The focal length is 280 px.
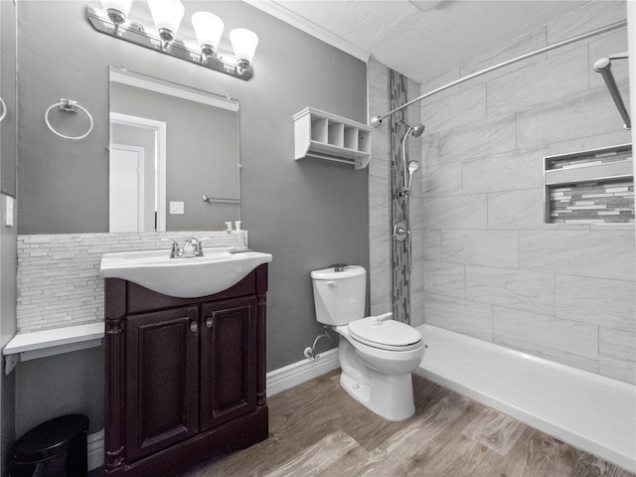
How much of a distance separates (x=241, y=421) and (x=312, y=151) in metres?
1.59

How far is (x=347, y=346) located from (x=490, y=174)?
1.75 m

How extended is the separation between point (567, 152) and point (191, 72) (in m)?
2.39

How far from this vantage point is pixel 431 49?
2.20 m

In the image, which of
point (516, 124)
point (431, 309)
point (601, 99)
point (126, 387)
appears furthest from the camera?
point (431, 309)

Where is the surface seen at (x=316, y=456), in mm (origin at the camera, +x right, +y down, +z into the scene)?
(-7, 994, 1293)

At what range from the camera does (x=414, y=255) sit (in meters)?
2.67

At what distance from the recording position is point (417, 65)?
2410 millimetres

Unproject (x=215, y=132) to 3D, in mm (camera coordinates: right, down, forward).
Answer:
(-570, -587, 1572)

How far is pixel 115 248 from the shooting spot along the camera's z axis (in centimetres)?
129

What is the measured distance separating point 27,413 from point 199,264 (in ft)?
3.01

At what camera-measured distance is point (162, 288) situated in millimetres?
1061

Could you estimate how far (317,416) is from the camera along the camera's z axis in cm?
157

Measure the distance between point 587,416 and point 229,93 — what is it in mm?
2589

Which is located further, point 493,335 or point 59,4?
point 493,335

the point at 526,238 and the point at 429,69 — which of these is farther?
the point at 429,69

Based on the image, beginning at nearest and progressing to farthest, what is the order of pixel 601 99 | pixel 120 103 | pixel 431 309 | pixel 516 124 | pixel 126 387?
pixel 126 387 < pixel 120 103 < pixel 601 99 < pixel 516 124 < pixel 431 309

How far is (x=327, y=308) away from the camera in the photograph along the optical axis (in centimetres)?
187

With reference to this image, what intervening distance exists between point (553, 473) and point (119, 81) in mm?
2548

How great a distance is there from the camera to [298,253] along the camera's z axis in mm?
1887

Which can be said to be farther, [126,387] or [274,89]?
[274,89]

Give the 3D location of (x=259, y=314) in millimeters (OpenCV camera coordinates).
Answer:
(-281, 367, 1369)

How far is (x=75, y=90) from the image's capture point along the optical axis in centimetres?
122
